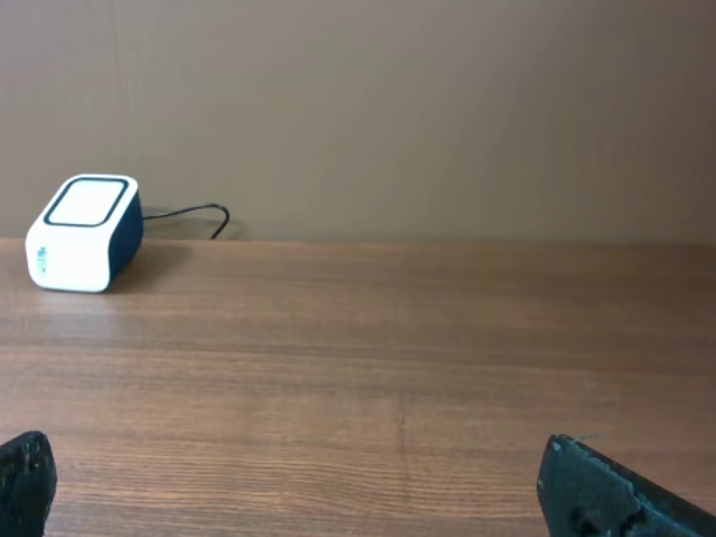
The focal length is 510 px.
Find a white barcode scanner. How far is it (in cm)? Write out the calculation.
Location: (86, 232)
Edges: (28, 233), (142, 233)
Size in the image = 142 − 28 = 114 px
Physical size ≈ 11.3 cm
Depth = focal length × physical size ÷ size in the image = 510 × 11.3 ÷ 114 = 50.6 cm
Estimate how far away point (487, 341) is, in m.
0.436
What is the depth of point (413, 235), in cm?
63.4
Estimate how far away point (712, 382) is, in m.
0.387
